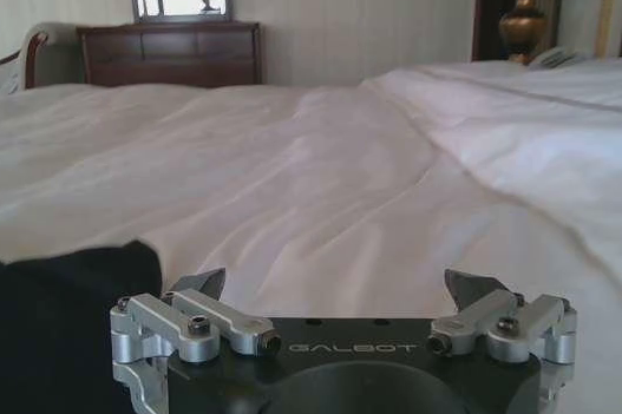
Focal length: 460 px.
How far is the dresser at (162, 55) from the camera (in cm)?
296.5
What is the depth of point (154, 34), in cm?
293.1
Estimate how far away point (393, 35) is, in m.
3.45
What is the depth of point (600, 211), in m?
0.35
